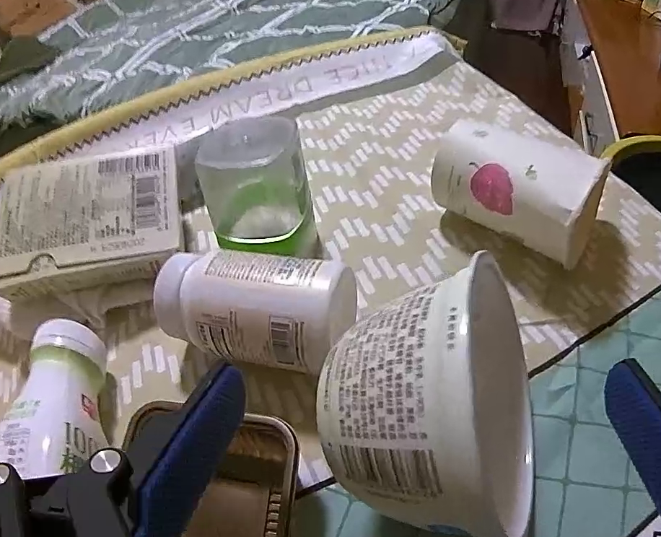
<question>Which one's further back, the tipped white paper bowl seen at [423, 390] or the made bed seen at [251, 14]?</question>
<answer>the made bed</answer>
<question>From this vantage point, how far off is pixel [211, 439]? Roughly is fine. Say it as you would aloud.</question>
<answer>ten centimetres</answer>
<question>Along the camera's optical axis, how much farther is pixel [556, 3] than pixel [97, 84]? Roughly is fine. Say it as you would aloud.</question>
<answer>one hundred fifteen centimetres</answer>
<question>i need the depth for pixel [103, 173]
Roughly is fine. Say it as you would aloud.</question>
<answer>twenty-three centimetres</answer>
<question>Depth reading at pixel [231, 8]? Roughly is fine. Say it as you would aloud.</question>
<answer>one hundred thirty-seven centimetres</answer>
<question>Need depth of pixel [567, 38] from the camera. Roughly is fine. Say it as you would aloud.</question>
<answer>one hundred fifty-eight centimetres</answer>
